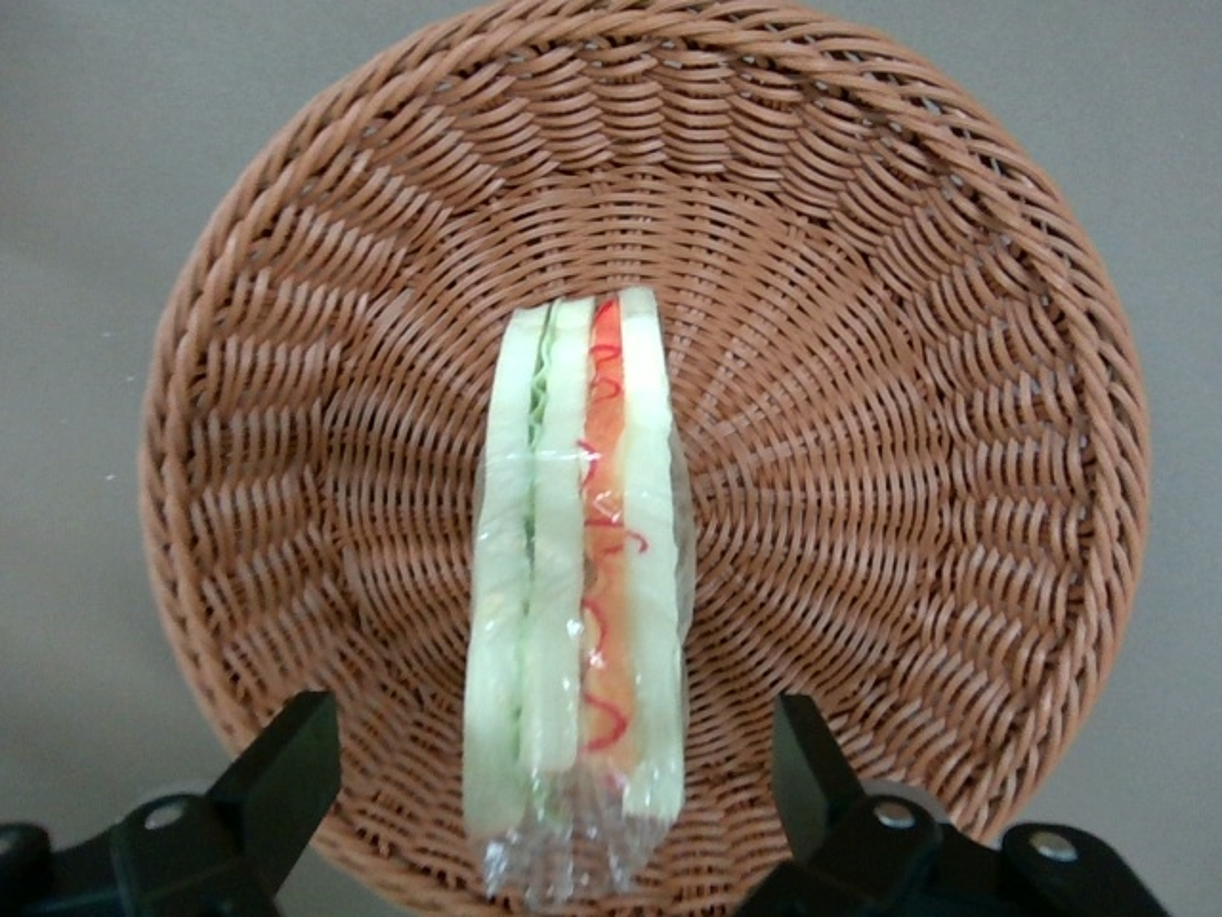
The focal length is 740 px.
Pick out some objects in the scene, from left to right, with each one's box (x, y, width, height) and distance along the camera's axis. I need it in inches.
1. brown wicker basket: [141, 0, 1007, 915], 9.7 in
2. wrapped sandwich: [464, 288, 229, 616], 6.6 in

